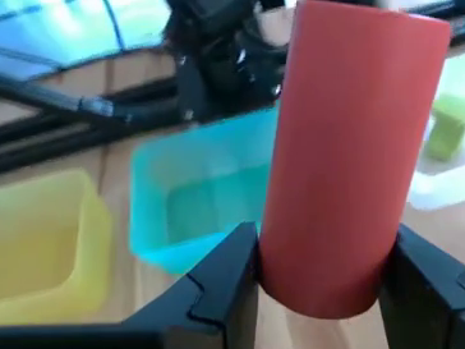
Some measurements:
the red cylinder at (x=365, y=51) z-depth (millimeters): 67
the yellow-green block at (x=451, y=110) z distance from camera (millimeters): 382
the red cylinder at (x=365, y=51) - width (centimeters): 3
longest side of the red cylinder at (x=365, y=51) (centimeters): 6
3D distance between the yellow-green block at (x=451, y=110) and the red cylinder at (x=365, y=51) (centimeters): 35
